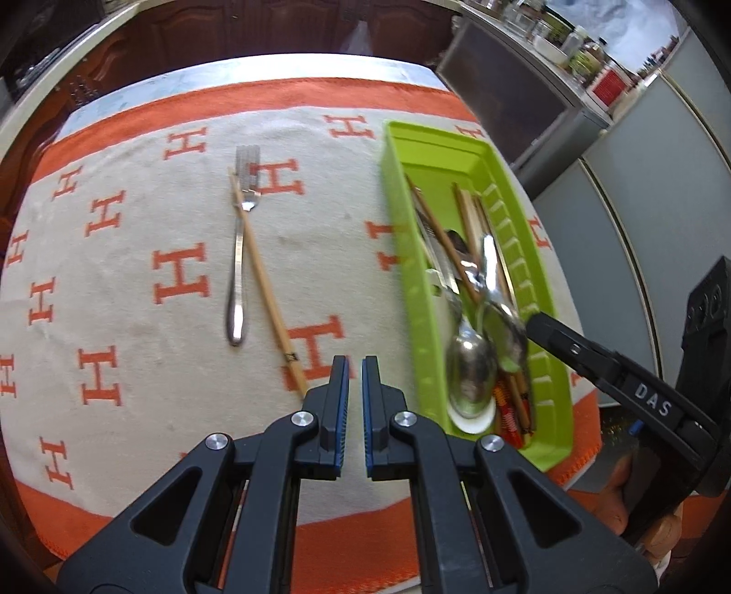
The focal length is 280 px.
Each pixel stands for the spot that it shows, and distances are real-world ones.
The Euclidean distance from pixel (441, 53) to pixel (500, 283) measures 41.8 in.
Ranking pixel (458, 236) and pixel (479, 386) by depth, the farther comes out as pixel (458, 236).
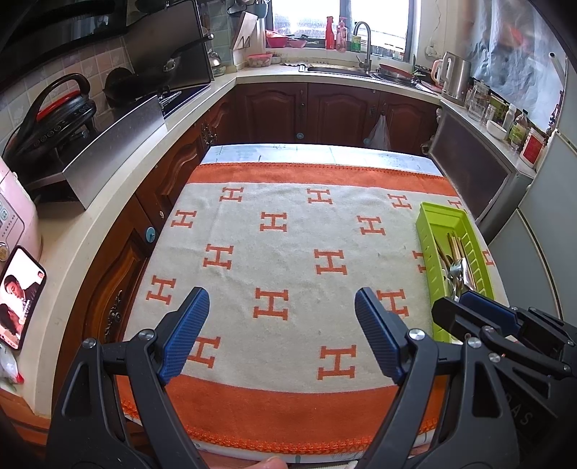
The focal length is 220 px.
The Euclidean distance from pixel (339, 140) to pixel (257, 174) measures 31.6 in.
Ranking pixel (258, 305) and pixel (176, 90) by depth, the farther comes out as pixel (176, 90).
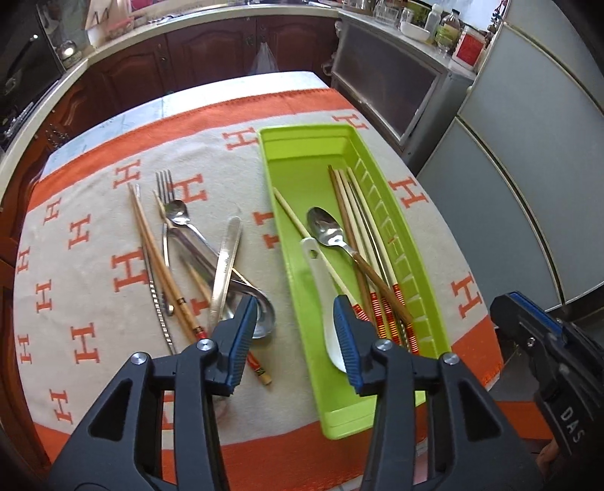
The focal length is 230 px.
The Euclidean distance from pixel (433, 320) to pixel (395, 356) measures 5.1 in.
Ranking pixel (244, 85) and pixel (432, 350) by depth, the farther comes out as pixel (244, 85).
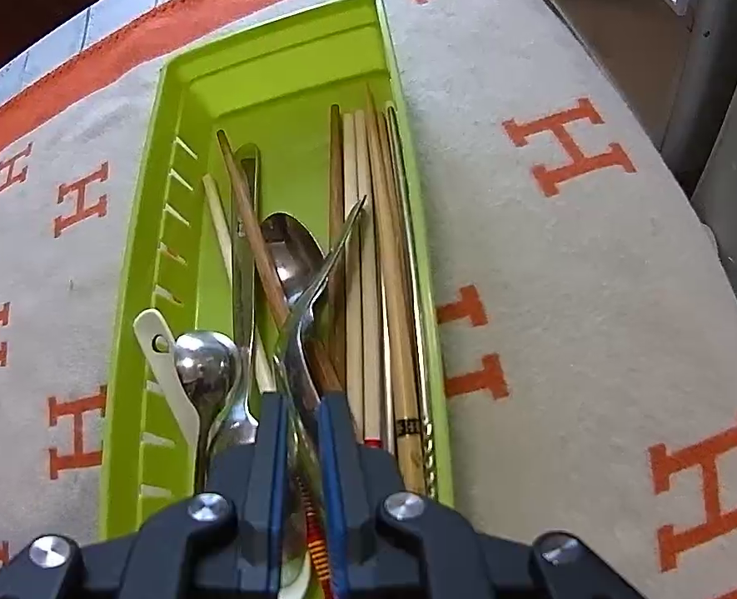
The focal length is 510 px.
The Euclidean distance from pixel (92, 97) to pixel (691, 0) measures 26.2 in.
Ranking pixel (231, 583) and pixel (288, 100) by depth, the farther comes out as pixel (288, 100).
